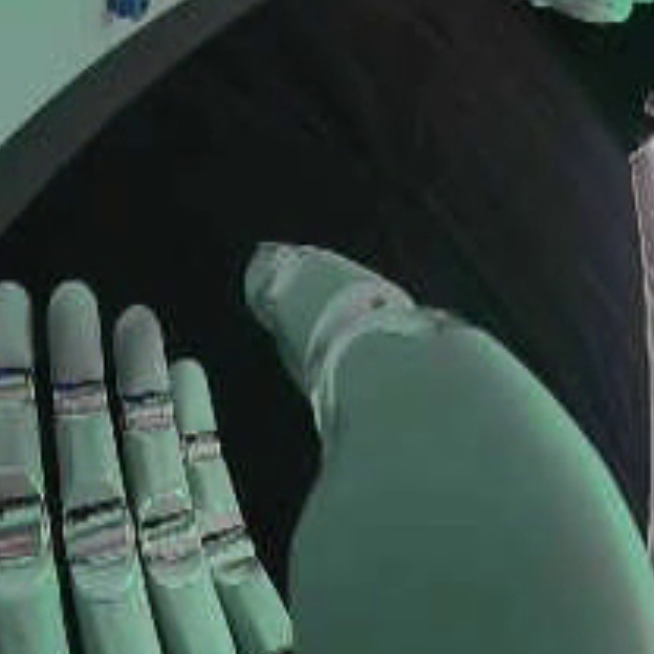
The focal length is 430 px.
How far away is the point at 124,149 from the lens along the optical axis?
1.118ft

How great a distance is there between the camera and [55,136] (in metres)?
0.270

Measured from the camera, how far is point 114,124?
33.6 centimetres

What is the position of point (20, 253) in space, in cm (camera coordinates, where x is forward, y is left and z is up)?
(26.5, 22.4, 5.3)

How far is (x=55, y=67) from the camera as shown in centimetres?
21.3

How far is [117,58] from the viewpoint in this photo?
11.96 inches

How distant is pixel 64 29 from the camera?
0.661ft

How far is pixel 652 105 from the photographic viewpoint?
218.6cm

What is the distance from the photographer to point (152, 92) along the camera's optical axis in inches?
14.50

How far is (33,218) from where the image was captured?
27.6 centimetres
